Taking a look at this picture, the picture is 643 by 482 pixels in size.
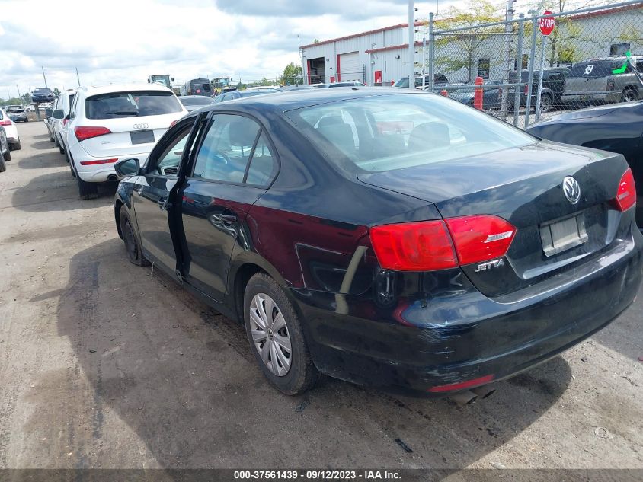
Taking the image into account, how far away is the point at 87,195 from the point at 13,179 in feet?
14.0

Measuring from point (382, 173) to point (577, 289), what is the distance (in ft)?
3.41

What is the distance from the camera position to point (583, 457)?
2462 millimetres

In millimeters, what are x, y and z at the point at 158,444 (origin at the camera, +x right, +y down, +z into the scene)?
(-842, 1053, 2761)

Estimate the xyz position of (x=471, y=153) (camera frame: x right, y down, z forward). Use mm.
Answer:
(803, -468, 2848)

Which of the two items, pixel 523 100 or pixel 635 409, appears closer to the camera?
pixel 635 409

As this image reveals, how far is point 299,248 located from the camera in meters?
2.57

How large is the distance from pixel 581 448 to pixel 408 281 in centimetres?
124

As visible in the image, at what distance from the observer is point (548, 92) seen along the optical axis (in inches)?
538

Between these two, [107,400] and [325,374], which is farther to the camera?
[107,400]

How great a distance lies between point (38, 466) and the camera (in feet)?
8.76

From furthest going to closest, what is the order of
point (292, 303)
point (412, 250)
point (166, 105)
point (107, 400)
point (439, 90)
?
point (439, 90) > point (166, 105) > point (107, 400) > point (292, 303) > point (412, 250)

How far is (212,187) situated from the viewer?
3.35 metres

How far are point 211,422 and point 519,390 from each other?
172 centimetres

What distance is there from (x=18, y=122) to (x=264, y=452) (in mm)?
47769

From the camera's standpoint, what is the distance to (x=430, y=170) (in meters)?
2.55

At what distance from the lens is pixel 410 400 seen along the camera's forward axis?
298cm

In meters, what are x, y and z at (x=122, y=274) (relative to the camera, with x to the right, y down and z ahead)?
(-2.03, 0.34, 5.44)

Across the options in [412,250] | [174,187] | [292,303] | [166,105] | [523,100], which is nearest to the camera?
[412,250]

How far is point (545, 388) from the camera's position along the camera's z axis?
3001 millimetres

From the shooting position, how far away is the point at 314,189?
257 centimetres

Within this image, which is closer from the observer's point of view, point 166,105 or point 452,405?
point 452,405

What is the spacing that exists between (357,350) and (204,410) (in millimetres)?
1144
